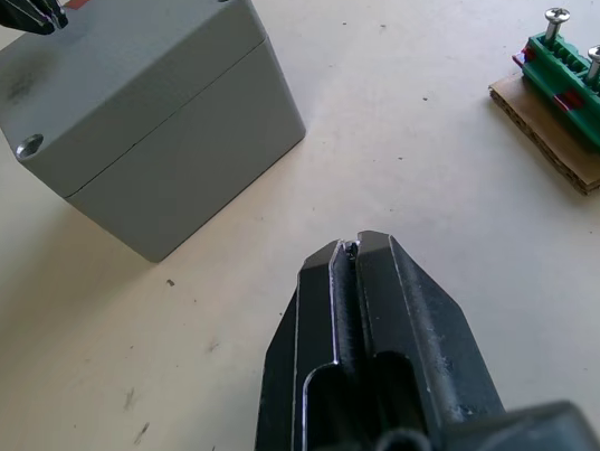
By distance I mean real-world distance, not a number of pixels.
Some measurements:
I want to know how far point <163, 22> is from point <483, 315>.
120 millimetres
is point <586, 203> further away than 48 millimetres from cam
yes
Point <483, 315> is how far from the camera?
109 millimetres
